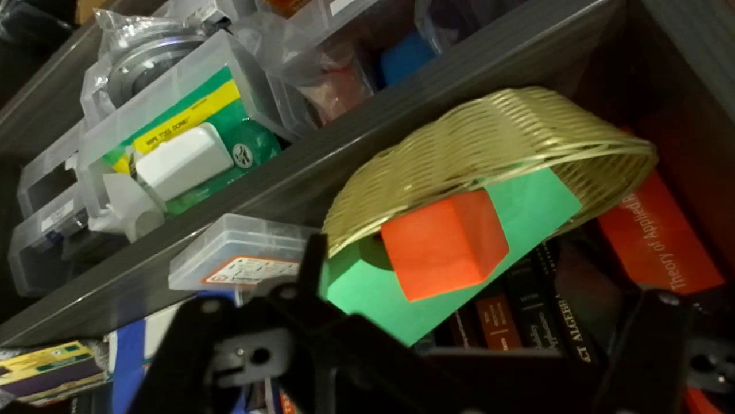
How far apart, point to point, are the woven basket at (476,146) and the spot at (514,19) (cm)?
7.4cm.
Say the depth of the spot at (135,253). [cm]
36.5cm.
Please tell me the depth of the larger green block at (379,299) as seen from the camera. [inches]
10.9in.
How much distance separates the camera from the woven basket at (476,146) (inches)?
8.8in.
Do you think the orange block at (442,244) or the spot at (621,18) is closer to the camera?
The orange block at (442,244).
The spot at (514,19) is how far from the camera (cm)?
23.1cm.
